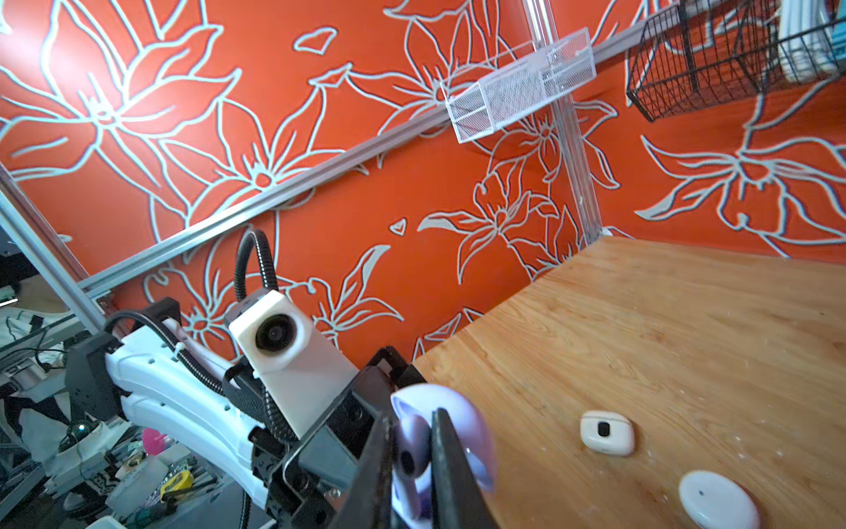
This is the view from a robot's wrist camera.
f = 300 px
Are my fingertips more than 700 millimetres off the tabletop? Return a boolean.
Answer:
false
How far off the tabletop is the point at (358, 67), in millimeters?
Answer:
555 millimetres
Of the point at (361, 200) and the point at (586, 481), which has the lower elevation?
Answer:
the point at (586, 481)
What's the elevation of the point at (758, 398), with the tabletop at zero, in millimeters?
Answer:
0 millimetres
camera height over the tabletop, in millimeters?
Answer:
373 millimetres
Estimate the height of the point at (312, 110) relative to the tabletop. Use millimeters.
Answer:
518 millimetres
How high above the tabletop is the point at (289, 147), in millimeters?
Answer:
478 millimetres
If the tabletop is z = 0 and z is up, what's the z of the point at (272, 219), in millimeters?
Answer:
376 millimetres
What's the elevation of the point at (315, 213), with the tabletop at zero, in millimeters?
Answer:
353 millimetres
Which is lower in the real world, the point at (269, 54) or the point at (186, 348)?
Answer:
the point at (186, 348)
